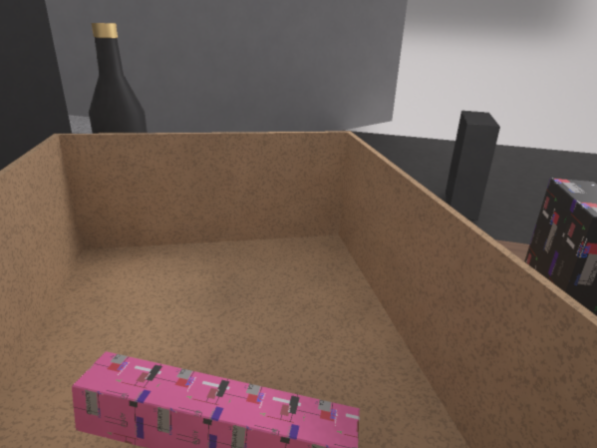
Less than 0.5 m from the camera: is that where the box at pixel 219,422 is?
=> Yes.
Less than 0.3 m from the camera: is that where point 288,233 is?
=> No.
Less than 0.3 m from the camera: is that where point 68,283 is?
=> No.
